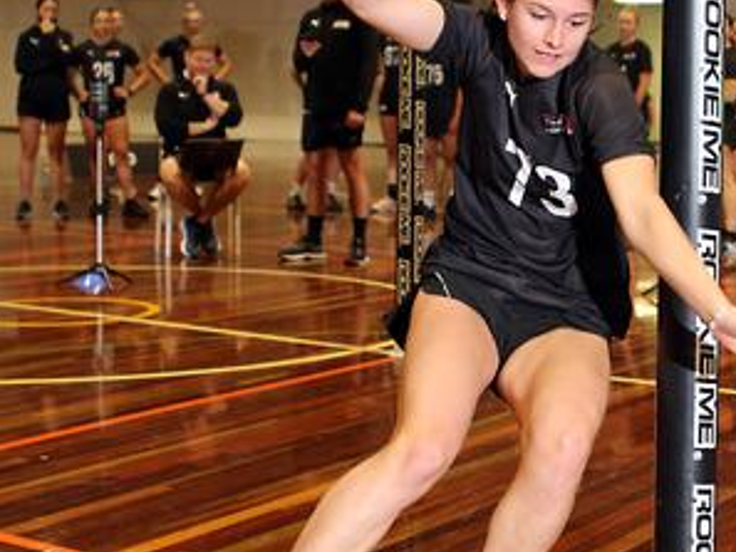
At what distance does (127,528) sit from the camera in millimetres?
4979

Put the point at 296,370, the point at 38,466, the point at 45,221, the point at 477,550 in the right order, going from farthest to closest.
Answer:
1. the point at 45,221
2. the point at 296,370
3. the point at 38,466
4. the point at 477,550

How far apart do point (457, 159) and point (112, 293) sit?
647cm

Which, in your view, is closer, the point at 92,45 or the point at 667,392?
the point at 667,392

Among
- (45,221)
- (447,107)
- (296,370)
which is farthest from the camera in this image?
(45,221)

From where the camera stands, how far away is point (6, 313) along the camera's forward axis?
9161mm

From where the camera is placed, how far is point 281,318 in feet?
29.7

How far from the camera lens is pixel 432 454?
3284 mm

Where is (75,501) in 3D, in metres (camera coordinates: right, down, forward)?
(-0.91, 0.71, 5.29)

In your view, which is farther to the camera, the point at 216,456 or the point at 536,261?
the point at 216,456

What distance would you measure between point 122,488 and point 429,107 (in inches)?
279

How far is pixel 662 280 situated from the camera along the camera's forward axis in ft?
11.2

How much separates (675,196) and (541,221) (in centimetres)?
30

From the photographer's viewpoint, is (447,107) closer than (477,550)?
No

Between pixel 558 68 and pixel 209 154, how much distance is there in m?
8.30

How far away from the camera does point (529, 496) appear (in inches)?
136

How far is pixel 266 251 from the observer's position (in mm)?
12302

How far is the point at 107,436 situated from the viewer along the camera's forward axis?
620 centimetres

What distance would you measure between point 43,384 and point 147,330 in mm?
1487

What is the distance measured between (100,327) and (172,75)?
187 inches

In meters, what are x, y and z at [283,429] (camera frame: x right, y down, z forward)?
(-0.32, 0.58, 6.31)

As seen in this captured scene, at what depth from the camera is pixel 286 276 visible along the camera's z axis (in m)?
10.8

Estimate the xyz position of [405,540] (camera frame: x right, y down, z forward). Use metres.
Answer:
(0.11, 0.77, 4.82)
